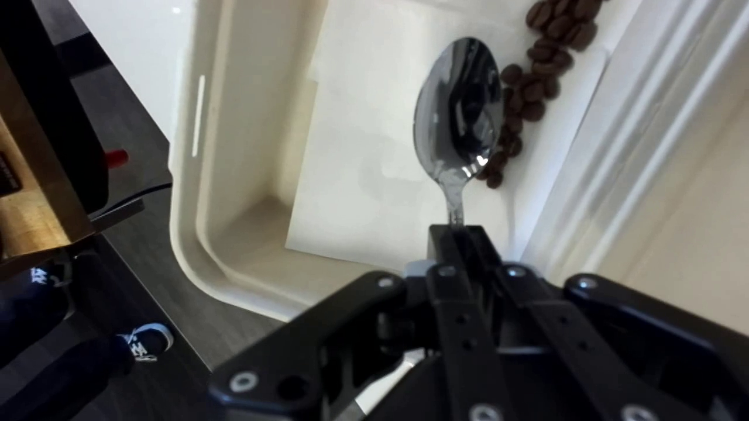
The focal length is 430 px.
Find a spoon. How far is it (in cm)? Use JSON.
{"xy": [459, 104], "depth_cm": 15.8}
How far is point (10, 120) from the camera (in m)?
0.381
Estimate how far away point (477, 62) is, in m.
0.154
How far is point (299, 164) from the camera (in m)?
0.221
